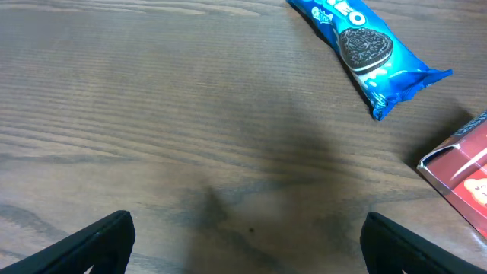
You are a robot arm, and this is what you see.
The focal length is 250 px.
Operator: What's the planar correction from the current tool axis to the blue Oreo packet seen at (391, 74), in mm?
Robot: You'd move 109 mm right and 34 mm up.
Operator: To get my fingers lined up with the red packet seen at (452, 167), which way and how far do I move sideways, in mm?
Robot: Around 124 mm right.
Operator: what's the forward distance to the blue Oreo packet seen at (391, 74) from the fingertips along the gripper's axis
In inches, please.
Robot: About 4 in, forward only.
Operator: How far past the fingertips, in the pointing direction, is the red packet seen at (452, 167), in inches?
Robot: Around 2 in to go.
